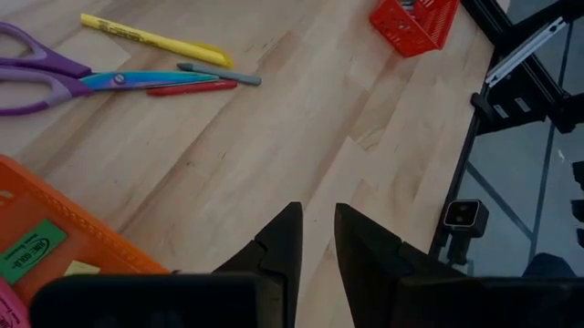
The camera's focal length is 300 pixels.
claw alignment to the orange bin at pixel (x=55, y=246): 18.8 centimeters left; 7.5 centimeters down.
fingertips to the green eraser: 22.6 centimeters.
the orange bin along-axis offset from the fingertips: 8.7 centimeters.
